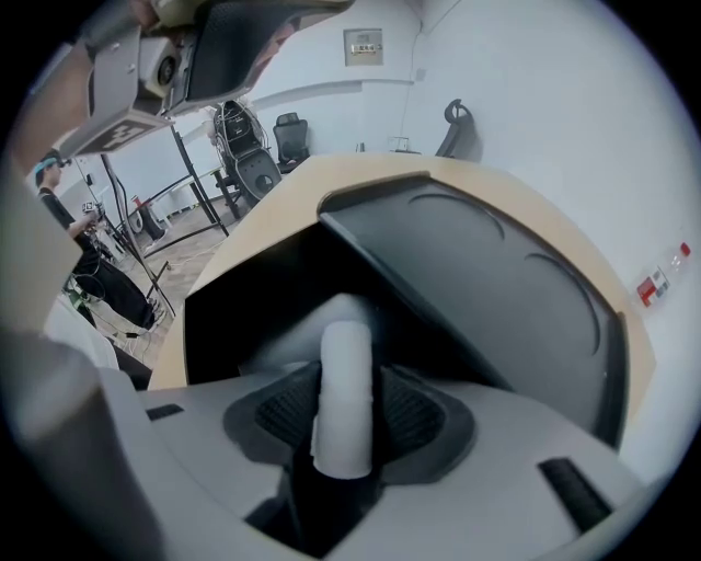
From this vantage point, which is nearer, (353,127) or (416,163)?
(416,163)

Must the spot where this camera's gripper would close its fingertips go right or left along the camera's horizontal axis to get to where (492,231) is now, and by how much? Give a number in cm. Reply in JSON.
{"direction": "right", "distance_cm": 12.1}

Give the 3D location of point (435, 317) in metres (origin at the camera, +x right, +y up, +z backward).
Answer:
(0.045, -0.019, -0.083)

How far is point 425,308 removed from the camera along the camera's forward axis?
85 mm

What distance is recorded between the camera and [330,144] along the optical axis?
2045 millimetres

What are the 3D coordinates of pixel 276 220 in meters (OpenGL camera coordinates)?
(-0.139, 0.112, -0.278)

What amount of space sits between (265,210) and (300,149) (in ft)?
8.119

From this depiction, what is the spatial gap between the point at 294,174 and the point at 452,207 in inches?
20.90

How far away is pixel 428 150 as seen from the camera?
4.729 feet

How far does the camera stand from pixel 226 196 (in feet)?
6.128

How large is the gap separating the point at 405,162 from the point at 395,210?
1.855 ft

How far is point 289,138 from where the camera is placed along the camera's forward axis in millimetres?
1820

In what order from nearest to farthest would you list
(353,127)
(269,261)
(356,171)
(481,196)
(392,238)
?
(392,238), (269,261), (481,196), (356,171), (353,127)

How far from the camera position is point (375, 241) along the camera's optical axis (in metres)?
0.105

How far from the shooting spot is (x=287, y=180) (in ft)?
1.446

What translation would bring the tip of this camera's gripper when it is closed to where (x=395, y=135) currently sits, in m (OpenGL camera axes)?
(0.635, 2.147, -1.760)

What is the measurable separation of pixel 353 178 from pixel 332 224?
36.9 centimetres

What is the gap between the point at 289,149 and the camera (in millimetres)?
1938

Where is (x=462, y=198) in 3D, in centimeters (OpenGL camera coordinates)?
(10.9, 8.1, -13.5)

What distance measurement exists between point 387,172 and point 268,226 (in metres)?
0.369

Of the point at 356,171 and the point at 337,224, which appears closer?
the point at 337,224

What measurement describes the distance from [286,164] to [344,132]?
0.967 meters

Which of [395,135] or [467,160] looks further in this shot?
[395,135]

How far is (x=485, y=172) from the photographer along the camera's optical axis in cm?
50.4

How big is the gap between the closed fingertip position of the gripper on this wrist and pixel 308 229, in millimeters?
104

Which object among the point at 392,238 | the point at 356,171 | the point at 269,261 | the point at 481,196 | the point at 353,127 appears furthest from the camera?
the point at 353,127
